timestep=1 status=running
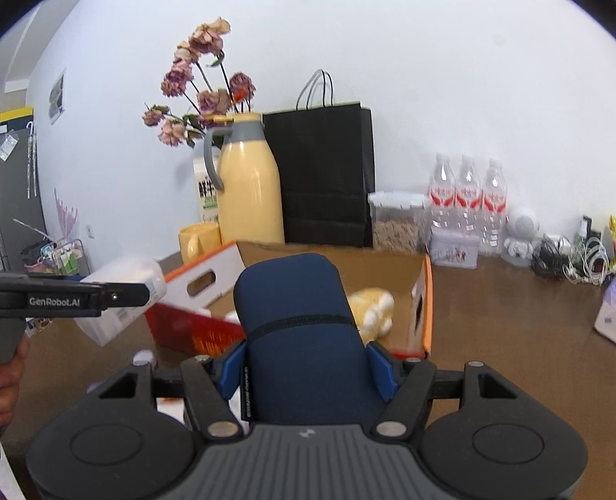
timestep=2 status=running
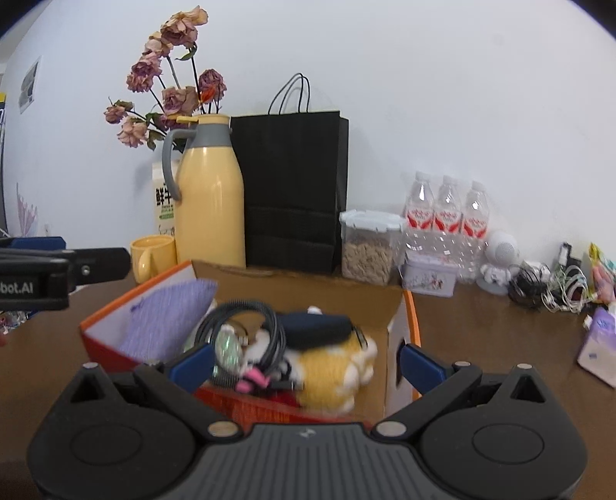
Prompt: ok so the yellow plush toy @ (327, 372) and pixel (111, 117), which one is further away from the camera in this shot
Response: Pixel (111, 117)

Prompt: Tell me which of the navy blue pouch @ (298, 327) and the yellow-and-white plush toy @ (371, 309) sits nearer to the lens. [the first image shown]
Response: The navy blue pouch

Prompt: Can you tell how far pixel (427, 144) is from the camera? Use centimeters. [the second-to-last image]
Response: 57.7 centimeters

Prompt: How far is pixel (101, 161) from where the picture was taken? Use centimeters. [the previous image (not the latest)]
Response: 108.8 centimeters

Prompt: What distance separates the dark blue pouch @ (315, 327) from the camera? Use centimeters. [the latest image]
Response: 26.0 centimeters

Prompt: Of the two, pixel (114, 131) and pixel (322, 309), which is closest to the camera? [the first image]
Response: Pixel (322, 309)

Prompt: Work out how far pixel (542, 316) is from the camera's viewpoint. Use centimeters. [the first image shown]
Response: 33.7 centimeters

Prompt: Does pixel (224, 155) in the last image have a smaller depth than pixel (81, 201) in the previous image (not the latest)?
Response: Yes

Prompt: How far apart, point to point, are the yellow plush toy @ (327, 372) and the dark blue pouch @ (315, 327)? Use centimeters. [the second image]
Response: 4.6 centimeters

